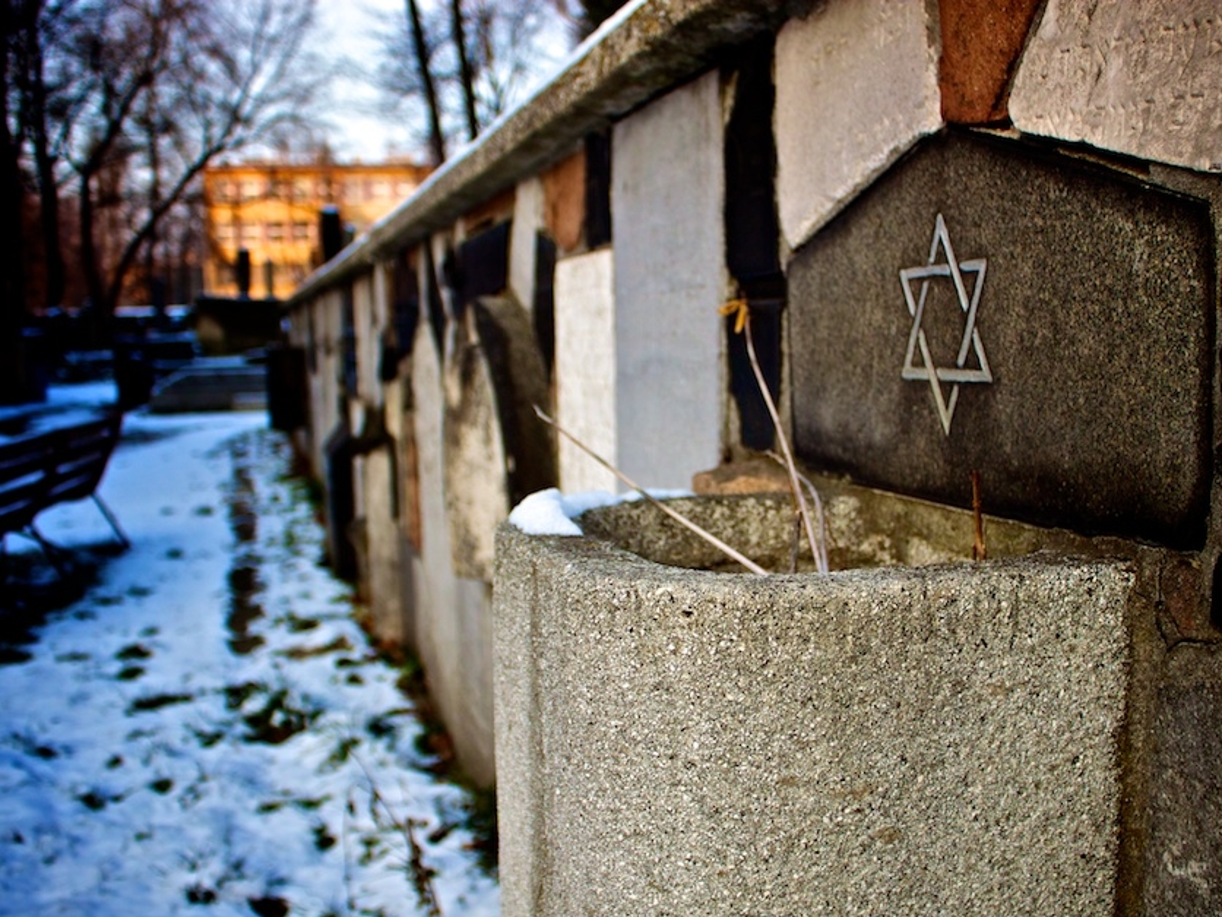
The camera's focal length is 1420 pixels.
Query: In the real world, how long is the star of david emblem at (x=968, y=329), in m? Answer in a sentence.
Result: The overall length of the star of david emblem at (x=968, y=329) works out to 0.188 m.
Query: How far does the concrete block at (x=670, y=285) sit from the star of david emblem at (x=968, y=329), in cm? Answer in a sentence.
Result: The Euclidean distance from the star of david emblem at (x=968, y=329) to the concrete block at (x=670, y=285) measures 68.3 cm.
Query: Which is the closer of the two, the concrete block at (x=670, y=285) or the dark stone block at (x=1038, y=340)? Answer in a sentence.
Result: Between the dark stone block at (x=1038, y=340) and the concrete block at (x=670, y=285), the nearer to the camera turns out to be the dark stone block.
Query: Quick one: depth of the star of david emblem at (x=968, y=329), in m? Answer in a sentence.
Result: Relative to the camera, the star of david emblem at (x=968, y=329) sits at a depth of 1.174 m.
